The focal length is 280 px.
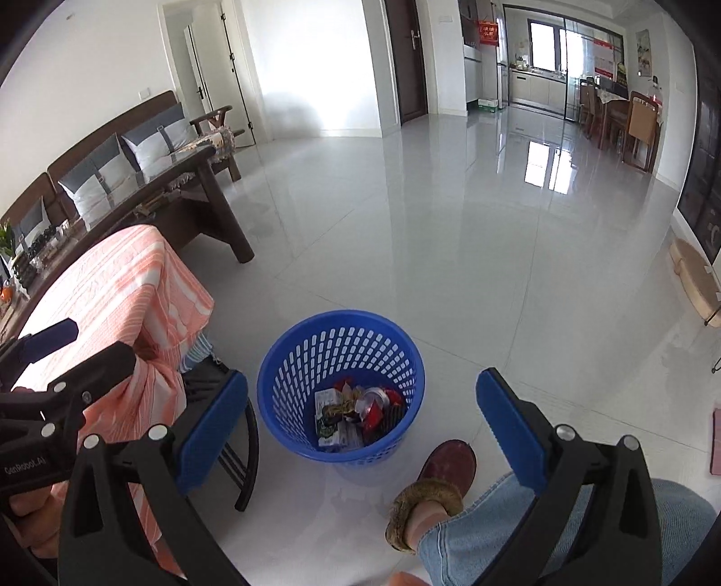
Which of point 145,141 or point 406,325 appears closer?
point 406,325

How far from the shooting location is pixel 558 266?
0.843 metres

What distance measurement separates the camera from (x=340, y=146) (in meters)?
2.079

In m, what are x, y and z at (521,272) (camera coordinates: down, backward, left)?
(-0.088, -0.849, -0.564)

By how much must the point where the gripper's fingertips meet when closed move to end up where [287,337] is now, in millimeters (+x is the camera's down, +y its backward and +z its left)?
(31, -337, 126)

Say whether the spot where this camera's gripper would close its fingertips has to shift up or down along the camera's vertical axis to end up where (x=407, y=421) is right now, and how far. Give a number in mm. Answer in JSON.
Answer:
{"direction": "down", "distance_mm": 131}

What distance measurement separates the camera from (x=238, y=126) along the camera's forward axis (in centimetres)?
268.6

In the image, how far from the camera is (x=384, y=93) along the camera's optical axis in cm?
192.2

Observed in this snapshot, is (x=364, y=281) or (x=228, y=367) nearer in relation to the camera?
(x=228, y=367)

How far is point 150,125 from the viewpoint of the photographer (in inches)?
55.82

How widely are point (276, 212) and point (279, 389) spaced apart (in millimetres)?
1137

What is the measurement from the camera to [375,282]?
2.965 ft

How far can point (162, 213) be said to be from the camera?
953 mm

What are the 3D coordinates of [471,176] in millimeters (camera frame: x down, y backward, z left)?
(-714, -1420, -656)

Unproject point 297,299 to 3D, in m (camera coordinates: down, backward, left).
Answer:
(0.006, -0.895, 0.204)

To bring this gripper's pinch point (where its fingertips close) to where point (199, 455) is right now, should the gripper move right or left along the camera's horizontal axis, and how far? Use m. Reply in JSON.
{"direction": "left", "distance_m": 0.050}

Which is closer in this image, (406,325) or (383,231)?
(406,325)

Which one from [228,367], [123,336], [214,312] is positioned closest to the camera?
[123,336]

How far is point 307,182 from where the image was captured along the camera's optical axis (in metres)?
1.595

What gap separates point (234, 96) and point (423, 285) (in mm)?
3248

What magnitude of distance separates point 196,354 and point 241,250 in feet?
2.011

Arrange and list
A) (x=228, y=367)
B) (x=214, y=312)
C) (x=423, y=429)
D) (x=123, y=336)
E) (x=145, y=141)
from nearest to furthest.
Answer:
(x=123, y=336)
(x=423, y=429)
(x=228, y=367)
(x=214, y=312)
(x=145, y=141)

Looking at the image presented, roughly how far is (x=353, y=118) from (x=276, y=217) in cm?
150.1

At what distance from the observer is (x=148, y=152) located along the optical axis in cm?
145.8

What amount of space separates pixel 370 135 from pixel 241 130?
1.116m

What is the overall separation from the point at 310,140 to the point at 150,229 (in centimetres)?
241.6

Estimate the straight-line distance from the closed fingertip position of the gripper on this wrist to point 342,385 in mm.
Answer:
496
